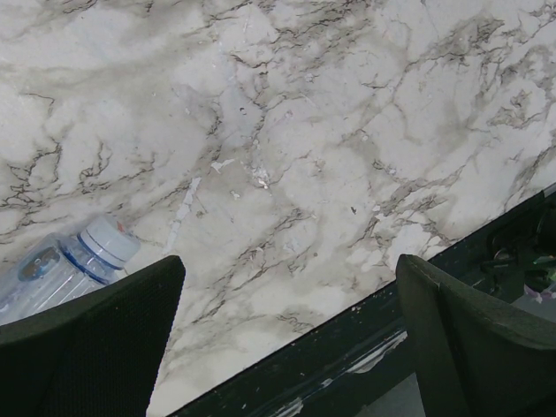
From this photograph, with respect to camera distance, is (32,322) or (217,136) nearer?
(32,322)

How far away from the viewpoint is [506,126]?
1.330 feet

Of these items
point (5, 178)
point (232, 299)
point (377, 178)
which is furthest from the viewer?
point (377, 178)

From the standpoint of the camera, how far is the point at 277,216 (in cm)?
31.9

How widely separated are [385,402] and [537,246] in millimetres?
267

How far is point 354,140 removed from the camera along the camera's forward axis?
332 millimetres

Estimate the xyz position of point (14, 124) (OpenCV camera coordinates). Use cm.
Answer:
(-15.5, -5.0, 23.8)

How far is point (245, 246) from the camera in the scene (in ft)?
1.03

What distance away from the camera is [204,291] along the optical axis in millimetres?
308

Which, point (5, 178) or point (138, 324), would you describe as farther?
point (5, 178)

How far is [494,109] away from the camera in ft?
1.29

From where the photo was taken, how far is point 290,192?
0.32 metres

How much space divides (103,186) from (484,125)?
0.37 m

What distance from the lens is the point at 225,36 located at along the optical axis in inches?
10.75

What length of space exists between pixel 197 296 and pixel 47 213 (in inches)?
4.67

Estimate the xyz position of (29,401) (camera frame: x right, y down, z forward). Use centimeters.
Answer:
(-4.4, 3.4, 7.0)

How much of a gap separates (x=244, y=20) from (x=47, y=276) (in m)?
0.21

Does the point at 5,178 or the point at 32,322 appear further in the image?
the point at 5,178

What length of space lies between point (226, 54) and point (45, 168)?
14.0 cm

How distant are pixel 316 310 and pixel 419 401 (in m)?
0.21

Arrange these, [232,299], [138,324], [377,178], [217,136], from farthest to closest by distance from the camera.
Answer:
[377,178] > [232,299] > [217,136] > [138,324]

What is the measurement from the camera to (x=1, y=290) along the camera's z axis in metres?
0.23

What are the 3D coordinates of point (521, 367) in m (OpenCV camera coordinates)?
(0.042, 0.028, 0.062)
